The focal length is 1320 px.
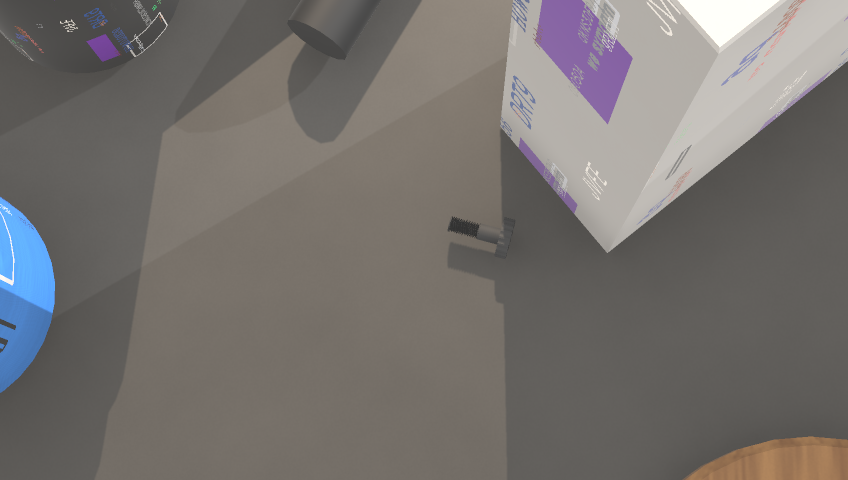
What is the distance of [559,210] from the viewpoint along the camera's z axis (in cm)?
47.5

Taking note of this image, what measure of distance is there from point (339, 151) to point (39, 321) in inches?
4.76

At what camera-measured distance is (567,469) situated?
0.456 metres

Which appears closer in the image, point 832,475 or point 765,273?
point 832,475

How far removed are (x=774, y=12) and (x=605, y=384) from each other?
0.699 ft

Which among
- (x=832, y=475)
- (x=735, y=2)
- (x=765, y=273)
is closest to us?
(x=735, y=2)

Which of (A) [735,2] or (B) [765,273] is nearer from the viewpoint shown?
(A) [735,2]

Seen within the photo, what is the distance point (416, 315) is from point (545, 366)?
0.049 meters

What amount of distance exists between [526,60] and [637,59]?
0.279ft

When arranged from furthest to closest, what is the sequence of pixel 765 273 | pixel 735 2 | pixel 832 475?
pixel 765 273, pixel 832 475, pixel 735 2

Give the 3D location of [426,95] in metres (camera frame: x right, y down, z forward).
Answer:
(0.001, -0.053, 0.485)

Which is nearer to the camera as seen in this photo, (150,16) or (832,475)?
(832,475)

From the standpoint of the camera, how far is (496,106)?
48.3 cm

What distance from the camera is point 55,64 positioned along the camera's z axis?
47.7cm

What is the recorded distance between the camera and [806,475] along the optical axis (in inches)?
17.32

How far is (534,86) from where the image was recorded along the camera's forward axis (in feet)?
1.327

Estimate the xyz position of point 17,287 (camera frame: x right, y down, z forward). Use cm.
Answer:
(-13.2, 1.5, 42.8)

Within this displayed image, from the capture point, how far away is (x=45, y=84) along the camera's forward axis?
490 mm

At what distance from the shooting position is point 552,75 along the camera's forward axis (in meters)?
0.380

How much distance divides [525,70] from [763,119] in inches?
3.87

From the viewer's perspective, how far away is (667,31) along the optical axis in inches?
11.15

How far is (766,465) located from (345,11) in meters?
0.212

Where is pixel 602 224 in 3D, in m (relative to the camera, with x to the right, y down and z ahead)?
(0.060, -0.005, 0.448)
